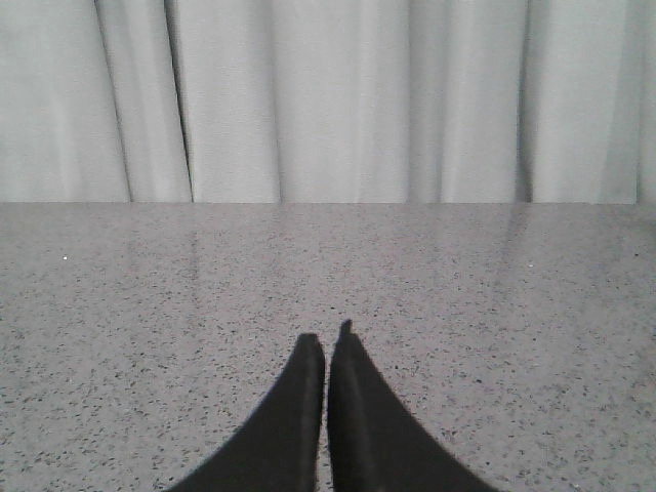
For this image, is the camera closer to the point at (124, 364) or not, when compared with the point at (638, 105)?
Answer: yep
I'm trying to tell which is farther from the camera, the point at (265, 390) or the point at (110, 463).
Answer: It's the point at (265, 390).
Give the 3D distance separating the point at (638, 105) and the point at (54, 420).
Answer: Around 65.0 cm, point to point.
Measure the point at (124, 364) to the point at (110, 463), straight line.
Answer: About 7.9 cm, straight-line.
what is distance of the point at (615, 327) to the camera
Answer: About 34.1 cm.
how far is it the point at (231, 293) to the point at (265, 390)
Answer: Straight line: 12.1 cm.
